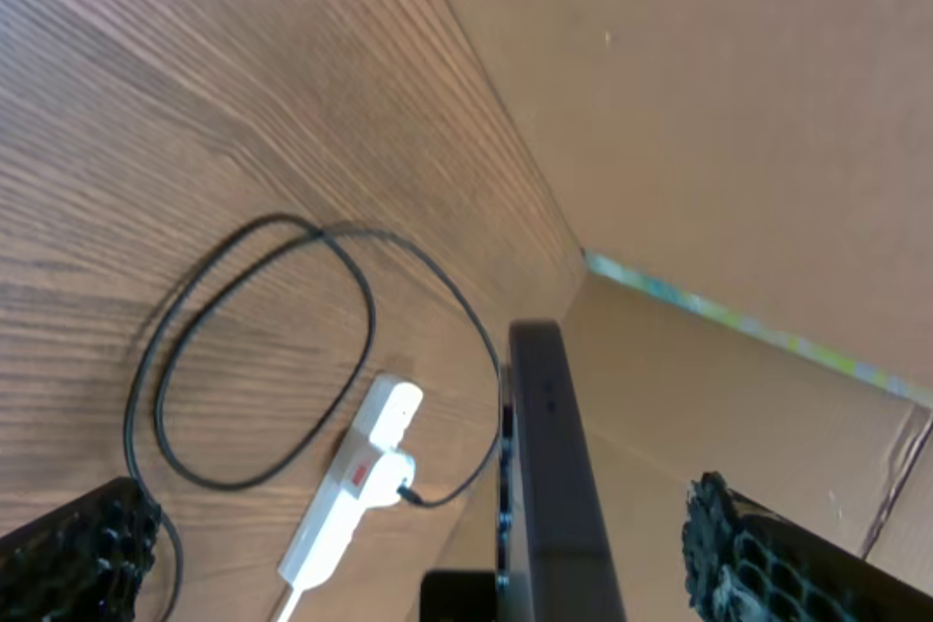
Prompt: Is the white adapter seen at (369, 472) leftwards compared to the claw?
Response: Yes.

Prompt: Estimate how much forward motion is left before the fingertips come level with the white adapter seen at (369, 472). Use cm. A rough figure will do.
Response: Roughly 29 cm.

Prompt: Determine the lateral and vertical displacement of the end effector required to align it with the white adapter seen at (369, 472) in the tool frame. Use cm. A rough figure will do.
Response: Left: 5 cm, down: 25 cm.

